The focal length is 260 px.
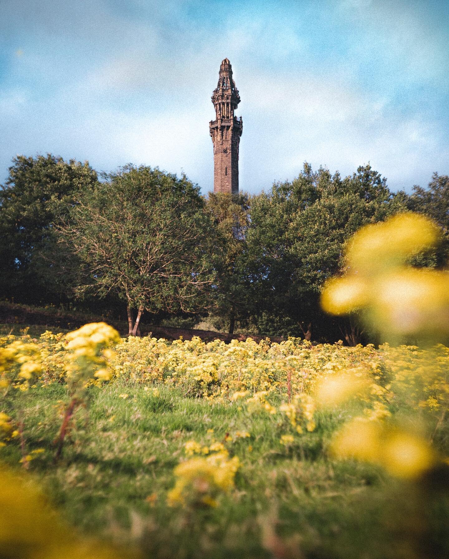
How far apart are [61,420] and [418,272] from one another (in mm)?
17107

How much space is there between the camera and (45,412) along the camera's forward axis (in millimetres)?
3496

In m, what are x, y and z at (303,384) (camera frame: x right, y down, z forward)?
(1.47, 1.96, 4.76)

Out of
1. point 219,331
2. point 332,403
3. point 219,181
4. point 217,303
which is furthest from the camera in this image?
point 219,181

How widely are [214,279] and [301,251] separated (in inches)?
268

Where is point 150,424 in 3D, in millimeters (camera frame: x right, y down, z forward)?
(-930, 1831, 3223)

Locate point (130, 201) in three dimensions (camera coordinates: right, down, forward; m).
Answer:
(-5.17, -4.28, 14.05)

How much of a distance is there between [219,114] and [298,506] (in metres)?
52.5

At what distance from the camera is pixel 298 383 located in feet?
15.8

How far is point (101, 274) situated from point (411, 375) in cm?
1504

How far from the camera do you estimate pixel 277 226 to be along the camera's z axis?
729 inches

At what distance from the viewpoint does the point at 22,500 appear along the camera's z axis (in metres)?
1.72

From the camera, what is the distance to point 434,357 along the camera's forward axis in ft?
19.5

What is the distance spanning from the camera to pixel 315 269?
17188mm

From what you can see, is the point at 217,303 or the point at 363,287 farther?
the point at 217,303

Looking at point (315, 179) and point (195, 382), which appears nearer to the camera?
point (195, 382)

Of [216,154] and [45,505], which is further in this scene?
[216,154]

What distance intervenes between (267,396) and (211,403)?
99 centimetres

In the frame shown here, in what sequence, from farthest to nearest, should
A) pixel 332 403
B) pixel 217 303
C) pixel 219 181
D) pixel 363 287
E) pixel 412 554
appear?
pixel 219 181
pixel 217 303
pixel 363 287
pixel 332 403
pixel 412 554

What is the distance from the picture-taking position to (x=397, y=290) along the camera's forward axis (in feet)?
27.3

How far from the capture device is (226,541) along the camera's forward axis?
1440 millimetres

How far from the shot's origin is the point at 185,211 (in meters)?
14.6

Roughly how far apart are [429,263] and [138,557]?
19569 mm
